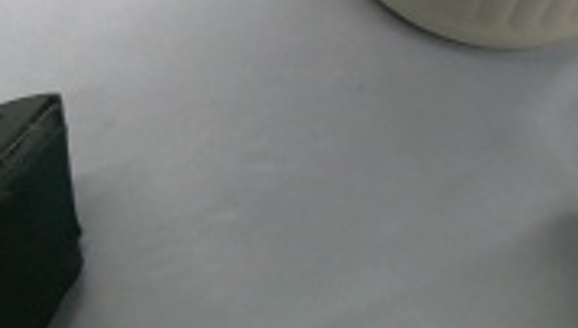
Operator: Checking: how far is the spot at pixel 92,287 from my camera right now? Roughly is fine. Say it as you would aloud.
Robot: Ten centimetres.
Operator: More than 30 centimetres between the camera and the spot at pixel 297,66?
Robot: No.
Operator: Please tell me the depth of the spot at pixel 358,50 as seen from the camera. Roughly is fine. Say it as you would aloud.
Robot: Twelve centimetres.
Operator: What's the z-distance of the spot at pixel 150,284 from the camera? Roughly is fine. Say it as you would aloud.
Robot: Ten centimetres.
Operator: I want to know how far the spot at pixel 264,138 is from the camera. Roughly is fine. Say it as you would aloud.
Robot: Eleven centimetres.
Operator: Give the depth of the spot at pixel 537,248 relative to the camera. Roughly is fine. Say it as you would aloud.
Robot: Eleven centimetres.
